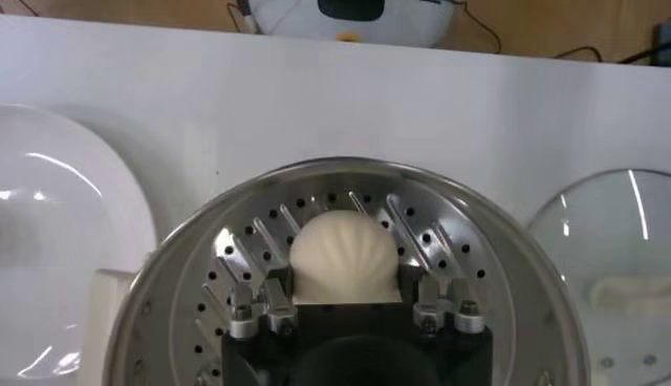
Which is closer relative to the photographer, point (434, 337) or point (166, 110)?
point (434, 337)

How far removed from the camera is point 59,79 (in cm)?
39.2

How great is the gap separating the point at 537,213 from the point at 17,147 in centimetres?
62.4

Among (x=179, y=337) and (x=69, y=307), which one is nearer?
(x=179, y=337)

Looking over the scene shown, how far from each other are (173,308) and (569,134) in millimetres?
471

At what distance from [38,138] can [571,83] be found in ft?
2.060

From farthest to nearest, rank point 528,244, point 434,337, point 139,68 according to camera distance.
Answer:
point 139,68 > point 528,244 > point 434,337

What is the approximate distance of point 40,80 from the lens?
39.1cm

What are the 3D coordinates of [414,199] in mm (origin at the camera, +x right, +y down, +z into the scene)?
(60, 0, 270)

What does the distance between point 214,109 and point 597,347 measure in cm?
56.2

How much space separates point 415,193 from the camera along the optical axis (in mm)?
268

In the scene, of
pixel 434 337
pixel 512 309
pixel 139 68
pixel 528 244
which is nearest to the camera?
pixel 434 337

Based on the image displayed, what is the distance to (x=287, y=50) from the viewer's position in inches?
15.66

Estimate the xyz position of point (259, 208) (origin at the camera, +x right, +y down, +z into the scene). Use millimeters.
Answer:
(-60, 7, 265)

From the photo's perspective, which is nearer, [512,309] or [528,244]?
[528,244]

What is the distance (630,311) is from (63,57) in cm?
69.7

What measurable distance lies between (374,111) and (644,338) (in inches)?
17.61

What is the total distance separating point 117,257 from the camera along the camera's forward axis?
410 millimetres

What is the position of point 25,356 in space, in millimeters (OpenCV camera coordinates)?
(-379, 190, 416)

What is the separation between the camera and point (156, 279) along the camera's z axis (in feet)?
0.701

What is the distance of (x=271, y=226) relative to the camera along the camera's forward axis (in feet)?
0.883

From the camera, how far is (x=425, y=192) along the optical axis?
26.7 cm

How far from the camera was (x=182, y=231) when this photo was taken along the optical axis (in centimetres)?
19.5
